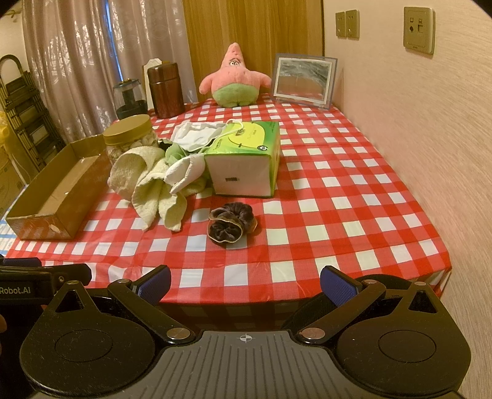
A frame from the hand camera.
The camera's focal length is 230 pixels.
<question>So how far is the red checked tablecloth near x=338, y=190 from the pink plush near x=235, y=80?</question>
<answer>~50.4 cm</answer>
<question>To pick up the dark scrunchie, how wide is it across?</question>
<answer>~6.5 cm</answer>
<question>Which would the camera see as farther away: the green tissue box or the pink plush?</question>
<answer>The pink plush</answer>
